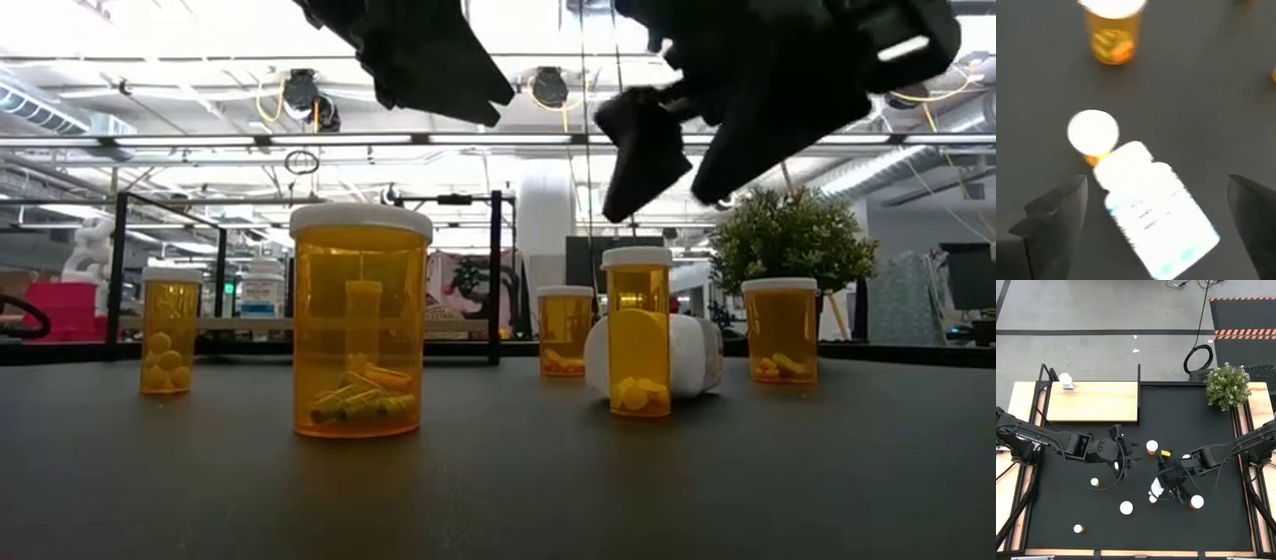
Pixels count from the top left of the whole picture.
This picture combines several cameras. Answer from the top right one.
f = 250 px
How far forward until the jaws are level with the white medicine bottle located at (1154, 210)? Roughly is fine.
around 3 cm

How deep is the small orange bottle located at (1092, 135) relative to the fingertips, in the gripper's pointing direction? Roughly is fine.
around 4 cm

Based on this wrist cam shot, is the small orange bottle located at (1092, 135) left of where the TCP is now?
yes

